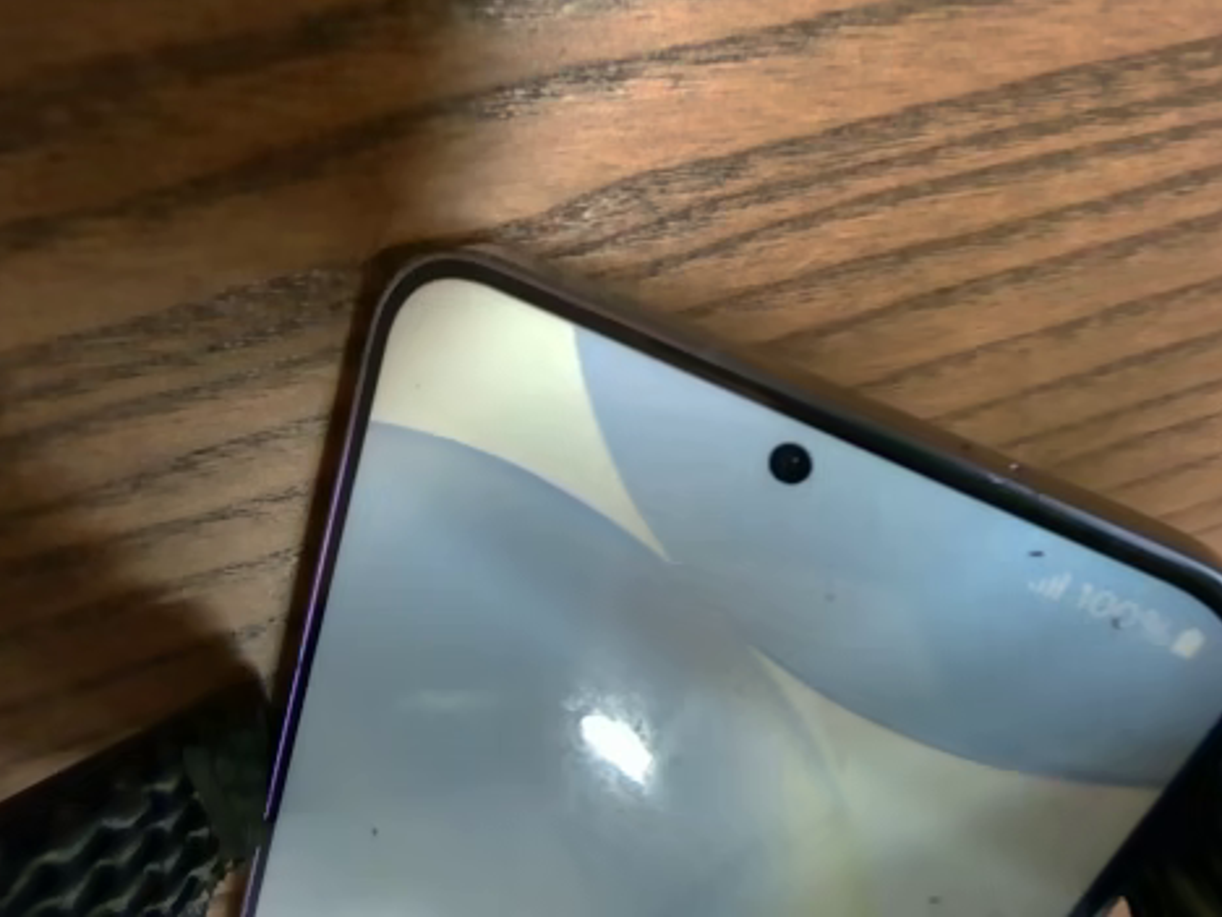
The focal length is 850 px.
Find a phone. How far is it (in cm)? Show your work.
Pixel: (755, 664)
Opposite edges: (318, 572), (1215, 759)
Size in the image = sqrt((1215 - 318)^2 + (759 - 572)^2) = 916 px
Real size ≈ 8.6 cm
Distance from the camera = focal length * real size / size in the image = 850 * 8.6 / 916 = 8.0 cm
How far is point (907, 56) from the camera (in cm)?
8.2
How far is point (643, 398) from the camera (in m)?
0.076
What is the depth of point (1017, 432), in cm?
11.2
